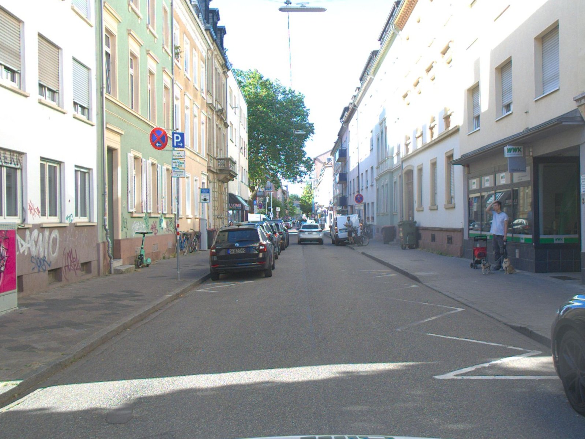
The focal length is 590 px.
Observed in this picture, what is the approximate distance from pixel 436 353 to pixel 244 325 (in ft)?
11.0

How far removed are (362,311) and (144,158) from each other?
13.9 m

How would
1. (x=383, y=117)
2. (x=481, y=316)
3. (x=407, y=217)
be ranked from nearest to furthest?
(x=481, y=316)
(x=407, y=217)
(x=383, y=117)

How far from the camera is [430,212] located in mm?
26619

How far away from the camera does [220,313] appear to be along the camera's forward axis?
1066 centimetres

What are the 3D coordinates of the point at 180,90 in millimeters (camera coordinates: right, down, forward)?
(-5349, -5856, 28341)

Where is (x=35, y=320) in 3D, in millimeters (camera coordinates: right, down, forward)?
(-4205, 1572, 9855)

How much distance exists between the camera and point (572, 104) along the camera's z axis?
12.4 m

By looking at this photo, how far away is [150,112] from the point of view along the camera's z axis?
77.4 ft

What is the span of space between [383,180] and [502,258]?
24.0 m

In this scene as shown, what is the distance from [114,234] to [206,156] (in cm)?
1761

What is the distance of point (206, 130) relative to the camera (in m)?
36.2

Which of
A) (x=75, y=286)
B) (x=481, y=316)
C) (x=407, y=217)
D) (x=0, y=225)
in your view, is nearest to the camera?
(x=481, y=316)

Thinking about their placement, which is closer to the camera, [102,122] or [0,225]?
[0,225]

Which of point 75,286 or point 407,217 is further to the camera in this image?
point 407,217

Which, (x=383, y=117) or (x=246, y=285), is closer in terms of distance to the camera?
(x=246, y=285)

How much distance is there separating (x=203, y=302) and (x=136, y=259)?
8.93 meters

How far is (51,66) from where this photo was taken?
14.1 m

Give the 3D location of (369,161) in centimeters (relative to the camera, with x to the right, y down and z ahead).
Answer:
(647, -462, 4959)

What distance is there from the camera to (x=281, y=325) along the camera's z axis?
903 cm

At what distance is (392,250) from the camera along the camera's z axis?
2865 cm

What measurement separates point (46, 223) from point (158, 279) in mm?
3588

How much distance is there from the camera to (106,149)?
17.5m
